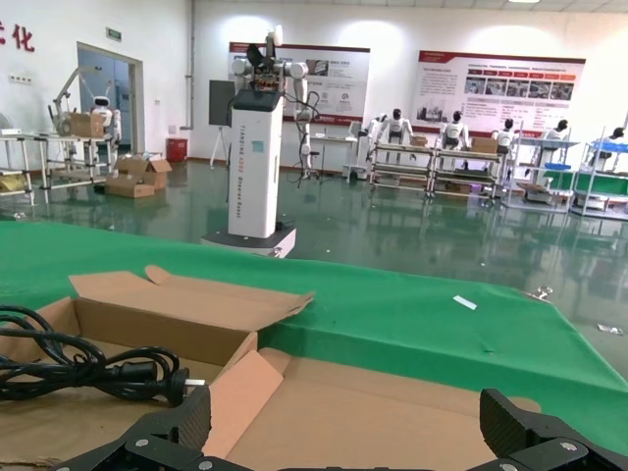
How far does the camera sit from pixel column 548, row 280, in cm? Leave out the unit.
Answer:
298.7
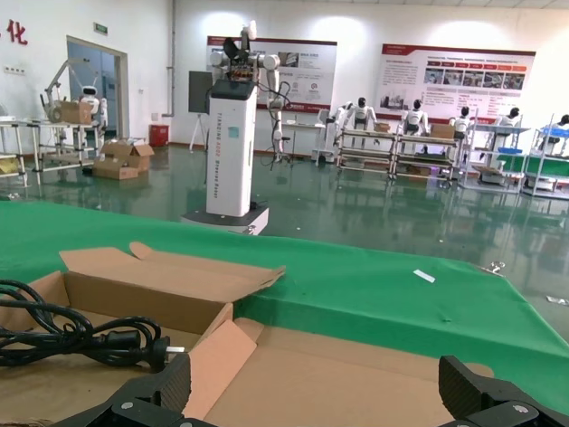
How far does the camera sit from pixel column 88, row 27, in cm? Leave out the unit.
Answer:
538.5
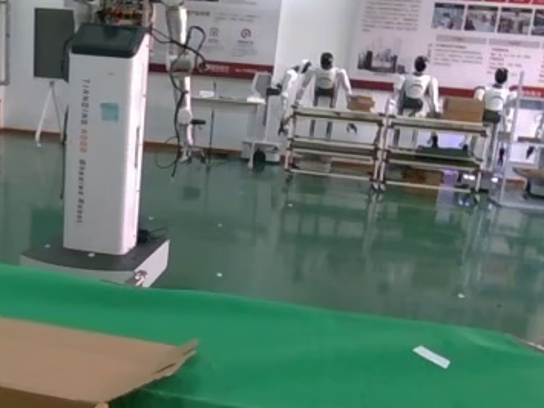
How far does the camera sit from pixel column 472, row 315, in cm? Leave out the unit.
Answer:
308.6
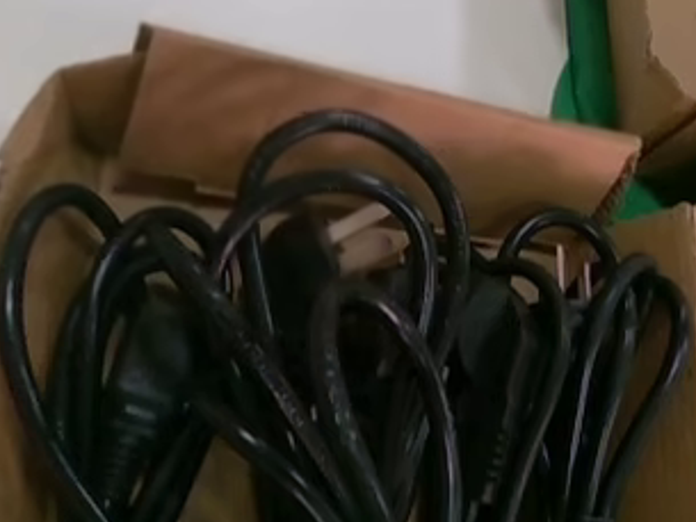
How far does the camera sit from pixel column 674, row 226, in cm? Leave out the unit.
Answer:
32.2
